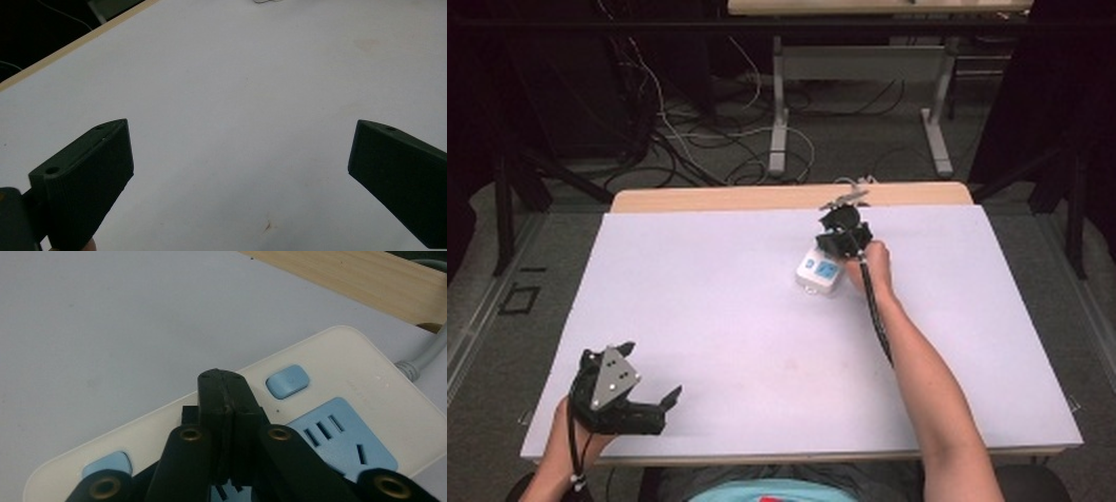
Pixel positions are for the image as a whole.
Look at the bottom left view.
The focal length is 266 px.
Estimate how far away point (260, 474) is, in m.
0.069
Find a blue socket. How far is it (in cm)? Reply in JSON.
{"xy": [345, 435], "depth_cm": 10.6}
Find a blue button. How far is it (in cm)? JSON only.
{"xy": [287, 380], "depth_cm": 11.6}
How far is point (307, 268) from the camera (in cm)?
22.2
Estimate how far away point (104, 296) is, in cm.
18.4
